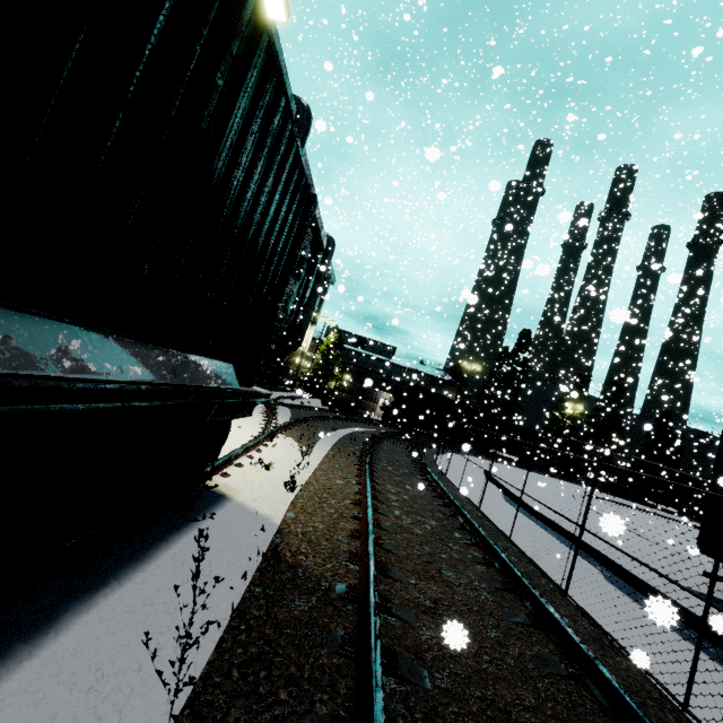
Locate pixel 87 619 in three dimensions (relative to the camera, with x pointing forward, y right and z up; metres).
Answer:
(2.13, -1.61, -1.52)

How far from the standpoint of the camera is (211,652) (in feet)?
7.63

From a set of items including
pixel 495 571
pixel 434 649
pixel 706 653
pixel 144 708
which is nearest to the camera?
pixel 144 708

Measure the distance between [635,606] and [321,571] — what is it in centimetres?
745

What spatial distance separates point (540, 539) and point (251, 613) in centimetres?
836

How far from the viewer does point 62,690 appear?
1731 mm

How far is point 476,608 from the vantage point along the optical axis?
3955mm

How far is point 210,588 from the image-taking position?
2891 mm

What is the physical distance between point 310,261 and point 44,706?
37.1 metres

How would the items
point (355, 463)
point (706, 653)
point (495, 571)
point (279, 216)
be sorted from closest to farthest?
1. point (279, 216)
2. point (495, 571)
3. point (706, 653)
4. point (355, 463)

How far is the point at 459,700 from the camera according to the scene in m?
2.53

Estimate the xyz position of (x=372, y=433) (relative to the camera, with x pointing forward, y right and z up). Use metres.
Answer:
(20.55, 0.61, -4.08)

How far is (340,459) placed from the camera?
10070 mm

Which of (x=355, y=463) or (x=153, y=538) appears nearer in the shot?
(x=153, y=538)

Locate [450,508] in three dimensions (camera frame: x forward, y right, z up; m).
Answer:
(8.17, 2.00, -3.33)

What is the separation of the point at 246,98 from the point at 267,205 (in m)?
0.98

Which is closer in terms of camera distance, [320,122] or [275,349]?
[320,122]

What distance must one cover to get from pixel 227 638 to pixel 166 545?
1.11m

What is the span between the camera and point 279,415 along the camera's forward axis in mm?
14312

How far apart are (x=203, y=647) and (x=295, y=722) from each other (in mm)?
765

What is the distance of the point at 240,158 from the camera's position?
108 inches

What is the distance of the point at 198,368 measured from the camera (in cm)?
292
